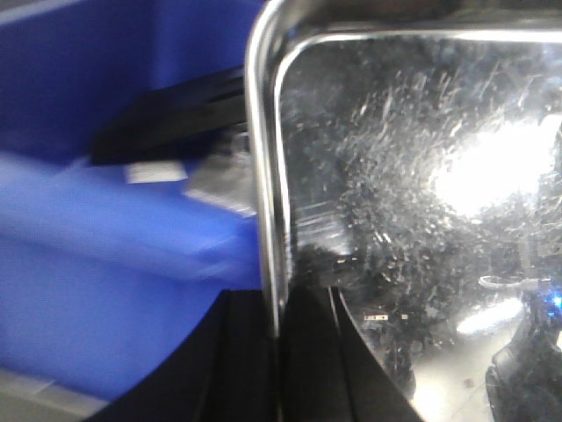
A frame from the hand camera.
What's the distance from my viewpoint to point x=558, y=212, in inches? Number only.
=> 6
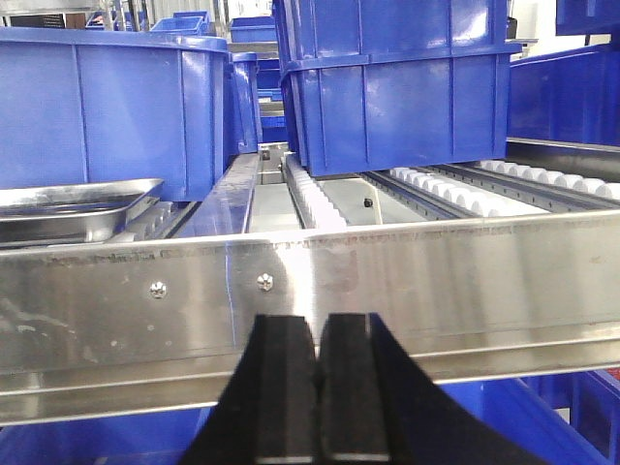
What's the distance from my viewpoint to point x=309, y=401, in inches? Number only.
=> 3
